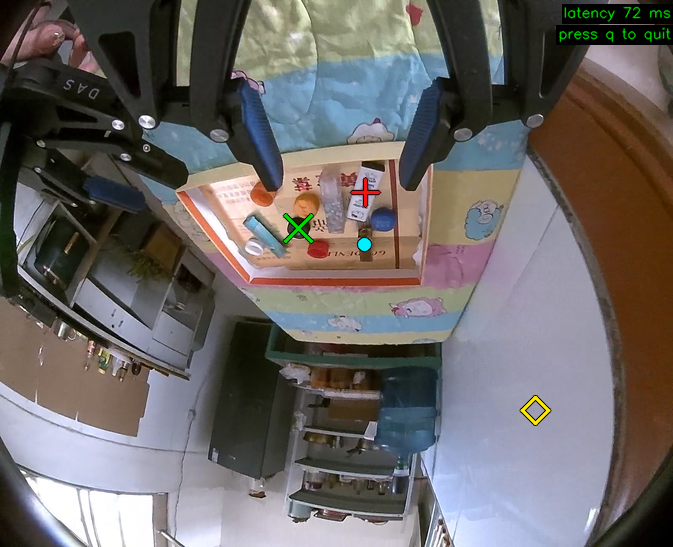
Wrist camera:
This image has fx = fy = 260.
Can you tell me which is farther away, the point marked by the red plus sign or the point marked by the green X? the point marked by the green X
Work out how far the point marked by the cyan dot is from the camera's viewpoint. 32.5 centimetres
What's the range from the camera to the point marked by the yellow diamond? 17.2 centimetres
